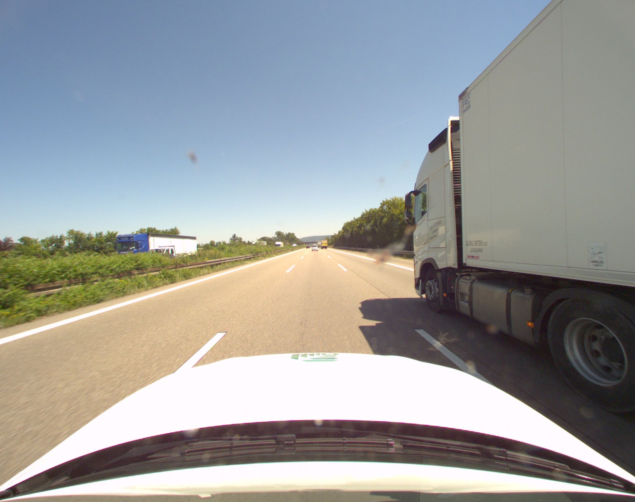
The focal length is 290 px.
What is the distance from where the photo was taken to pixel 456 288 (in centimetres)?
544

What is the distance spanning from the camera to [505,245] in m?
3.87

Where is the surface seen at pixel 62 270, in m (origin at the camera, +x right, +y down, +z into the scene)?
(-6.89, 0.51, 7.75)

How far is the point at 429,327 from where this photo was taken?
5.30 metres

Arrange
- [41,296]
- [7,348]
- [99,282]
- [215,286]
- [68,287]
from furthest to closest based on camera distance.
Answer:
[215,286] > [99,282] > [68,287] > [41,296] > [7,348]

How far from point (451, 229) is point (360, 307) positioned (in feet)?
9.30

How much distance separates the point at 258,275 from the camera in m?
15.2

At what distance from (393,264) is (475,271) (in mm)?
17336

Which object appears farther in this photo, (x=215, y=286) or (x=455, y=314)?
(x=215, y=286)

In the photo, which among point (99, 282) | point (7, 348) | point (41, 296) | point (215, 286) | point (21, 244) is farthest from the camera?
point (21, 244)

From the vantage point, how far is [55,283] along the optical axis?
737cm

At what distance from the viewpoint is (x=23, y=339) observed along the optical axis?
4.89 metres

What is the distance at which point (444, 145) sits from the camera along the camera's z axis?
18.6 feet

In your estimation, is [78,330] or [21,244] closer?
[78,330]

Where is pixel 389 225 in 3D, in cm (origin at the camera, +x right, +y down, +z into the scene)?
(1142, -406, 4641)

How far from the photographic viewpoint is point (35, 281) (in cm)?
688

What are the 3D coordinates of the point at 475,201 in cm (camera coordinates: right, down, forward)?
(252, -78, 469)

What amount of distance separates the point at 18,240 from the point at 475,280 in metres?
95.6

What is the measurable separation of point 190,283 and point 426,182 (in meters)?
10.2

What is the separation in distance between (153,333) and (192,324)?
720 mm

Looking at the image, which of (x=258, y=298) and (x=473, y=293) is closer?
(x=473, y=293)

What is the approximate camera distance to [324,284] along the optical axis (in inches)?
444

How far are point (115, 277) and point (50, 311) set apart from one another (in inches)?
122
